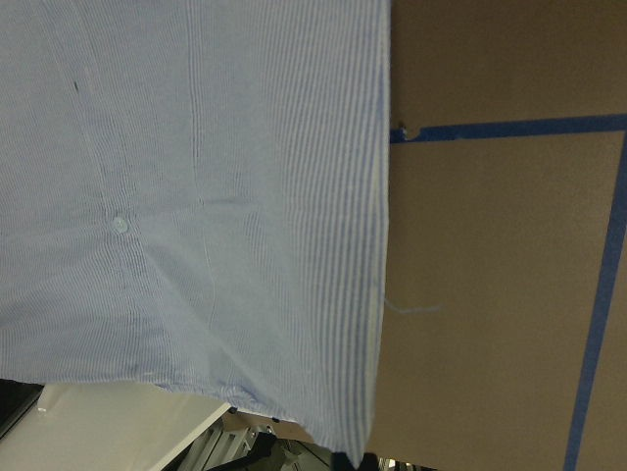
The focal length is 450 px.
- Which is farther from the spot the photo was taken from, the point at (422, 234) or the point at (509, 130)?
- the point at (422, 234)
- Who's farther from the camera here, the point at (498, 372) or the point at (102, 83)?
- the point at (498, 372)
